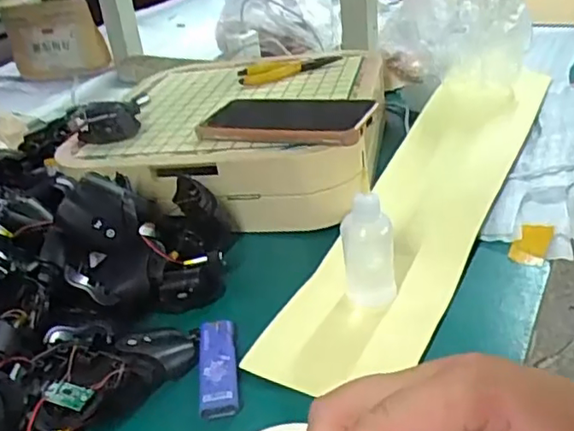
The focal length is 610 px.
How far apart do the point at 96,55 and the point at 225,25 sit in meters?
0.222

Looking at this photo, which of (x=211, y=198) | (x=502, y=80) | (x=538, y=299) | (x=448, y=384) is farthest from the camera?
(x=502, y=80)

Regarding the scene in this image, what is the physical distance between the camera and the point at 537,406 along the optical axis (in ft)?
0.632

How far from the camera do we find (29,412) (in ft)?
1.145

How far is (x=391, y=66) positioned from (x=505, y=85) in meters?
0.129

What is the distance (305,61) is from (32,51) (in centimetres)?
54.5

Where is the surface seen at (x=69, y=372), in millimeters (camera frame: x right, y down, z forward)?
(-134, 96, 377)

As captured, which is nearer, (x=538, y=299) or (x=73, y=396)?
(x=73, y=396)

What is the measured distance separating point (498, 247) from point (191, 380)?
10.45 inches

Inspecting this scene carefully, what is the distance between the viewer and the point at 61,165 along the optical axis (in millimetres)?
566

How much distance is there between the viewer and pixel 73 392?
1.198ft

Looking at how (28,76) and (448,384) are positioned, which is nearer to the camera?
(448,384)

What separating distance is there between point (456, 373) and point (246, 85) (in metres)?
0.529

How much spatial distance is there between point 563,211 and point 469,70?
0.224m

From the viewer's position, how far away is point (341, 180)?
51.3cm

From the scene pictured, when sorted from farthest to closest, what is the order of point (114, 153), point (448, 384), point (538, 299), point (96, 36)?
point (96, 36) > point (114, 153) > point (538, 299) > point (448, 384)

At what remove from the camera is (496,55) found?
67.5 cm

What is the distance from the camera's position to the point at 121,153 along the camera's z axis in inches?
22.12

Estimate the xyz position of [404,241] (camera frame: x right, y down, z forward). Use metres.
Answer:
(0.095, 0.021, 0.494)

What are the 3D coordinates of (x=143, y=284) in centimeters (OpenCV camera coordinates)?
(-10.9, 5.2, 46.3)

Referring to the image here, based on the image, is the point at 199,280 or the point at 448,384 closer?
the point at 448,384

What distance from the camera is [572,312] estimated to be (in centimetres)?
142.0

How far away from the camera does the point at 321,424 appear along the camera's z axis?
0.675ft
